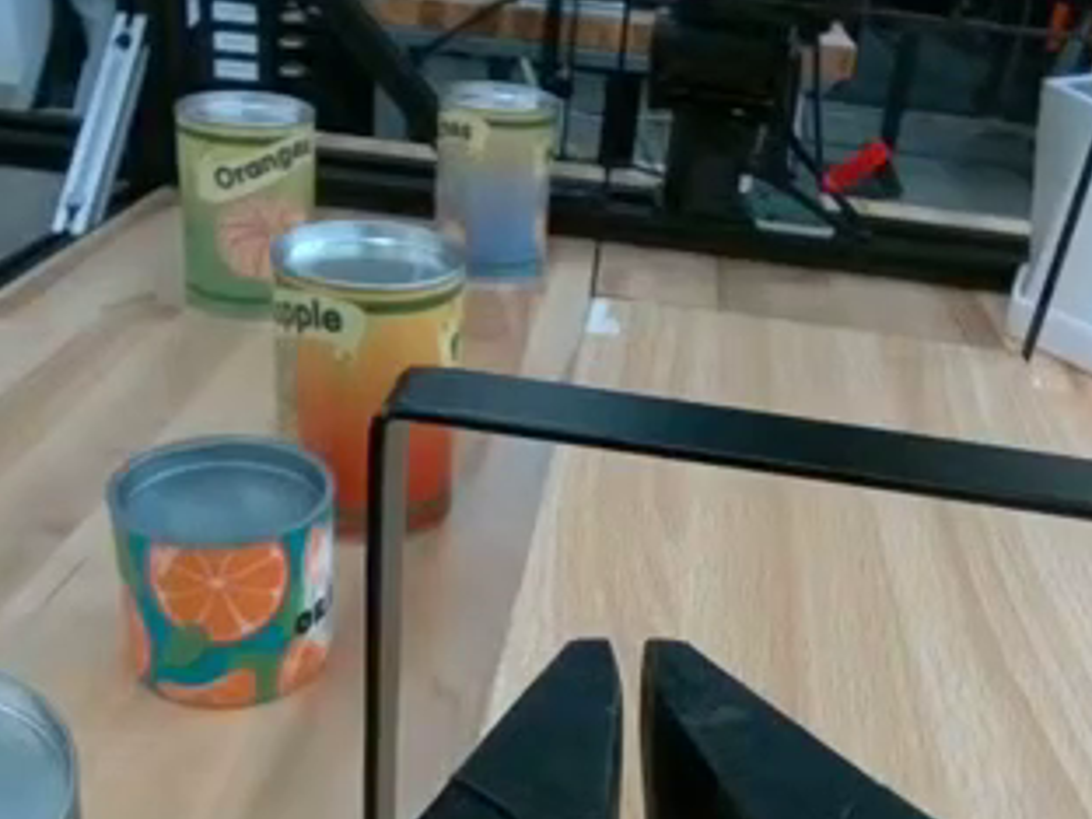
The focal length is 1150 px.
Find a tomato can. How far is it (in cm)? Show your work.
Pixel: (498, 117)
Edge pixels: (439, 180), (547, 180)
Size in the image = 547 - 439 = 108 px
Actual size ~ 6.0 cm
Distance = focal length * actual size / size in the image = 1150 * 6.0 / 108 = 63.9 cm
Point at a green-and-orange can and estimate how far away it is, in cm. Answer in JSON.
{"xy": [365, 309], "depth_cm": 37.1}
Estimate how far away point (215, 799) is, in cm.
28.4
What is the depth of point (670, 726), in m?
0.088
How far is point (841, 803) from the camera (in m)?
0.073
